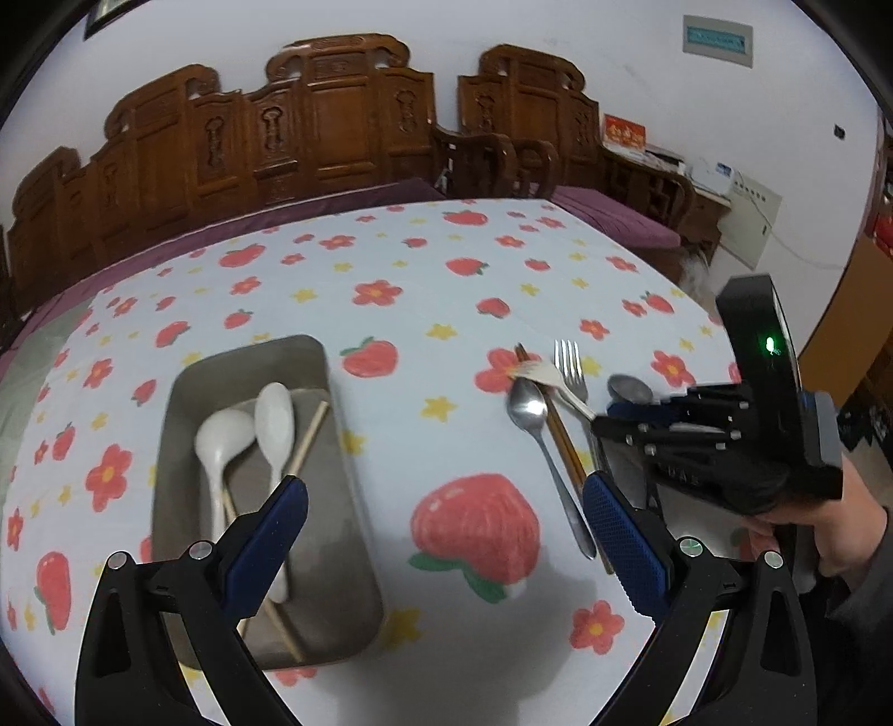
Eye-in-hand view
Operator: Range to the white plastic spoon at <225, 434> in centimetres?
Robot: 20.1cm
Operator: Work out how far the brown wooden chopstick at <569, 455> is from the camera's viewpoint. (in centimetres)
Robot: 23.1cm
